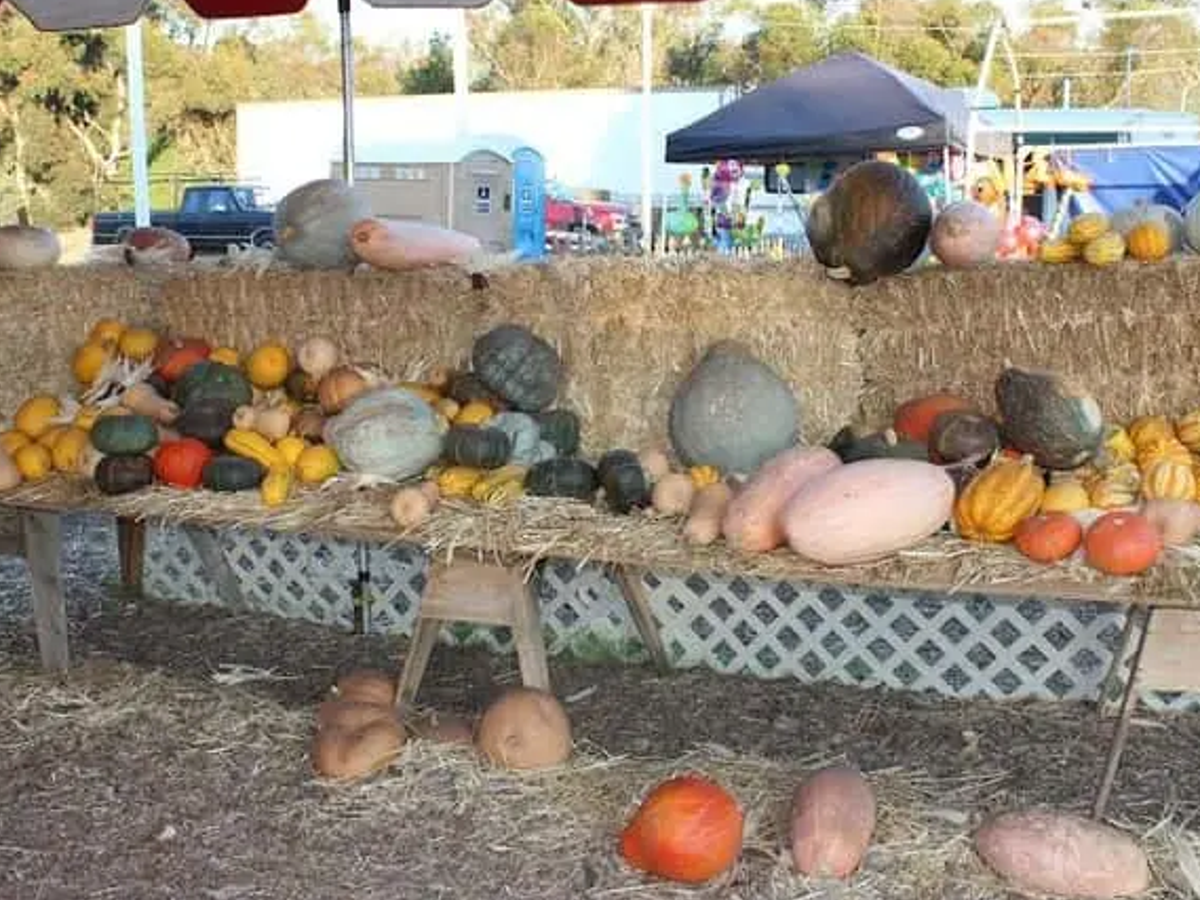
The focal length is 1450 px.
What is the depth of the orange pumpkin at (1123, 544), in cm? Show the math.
Endpoints: (1082, 545), (1164, 545)
Physical span ≈ 20.7 cm
Span in pixels = 1164 − 1082 = 82 px
Depth = focal length × physical span ÷ span in pixels = 1450 × 20.7 ÷ 82 = 366.0 cm
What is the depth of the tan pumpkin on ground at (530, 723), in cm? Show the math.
Endpoints: (474, 731), (572, 731)
Physical span ≈ 28.9 cm
Span in pixels = 572 − 474 = 98 px
Depth = focal length × physical span ÷ span in pixels = 1450 × 28.9 ÷ 98 = 427.6 cm
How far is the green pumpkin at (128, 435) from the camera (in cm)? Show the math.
Endpoints: (89, 435), (158, 435)
Physical span ≈ 24.0 cm
Span in pixels = 158 − 89 = 69 px
Depth = focal length × physical span ÷ span in pixels = 1450 × 24.0 ÷ 69 = 504.3 cm
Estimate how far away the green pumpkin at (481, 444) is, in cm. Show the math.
Endpoints: (443, 441), (511, 451)
Physical span ≈ 22.9 cm
Span in pixels = √((511 − 443)² + (451 − 441)²) = 69 px
Depth = focal length × physical span ÷ span in pixels = 1450 × 22.9 ÷ 69 = 481.2 cm
